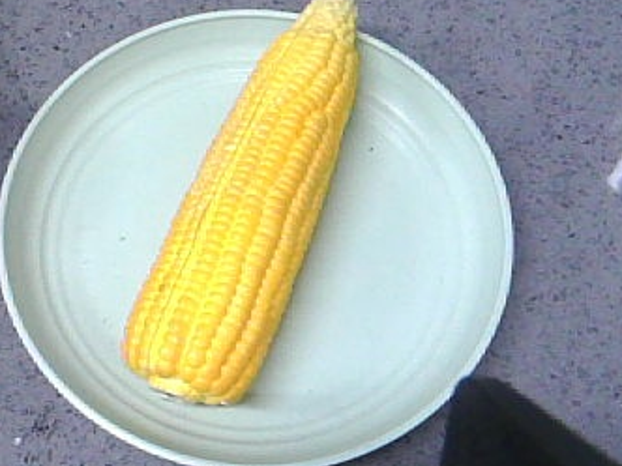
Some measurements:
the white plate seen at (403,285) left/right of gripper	Right
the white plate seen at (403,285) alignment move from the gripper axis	Right 3.6 inches; down 3.4 inches
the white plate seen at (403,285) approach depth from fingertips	8.9 inches
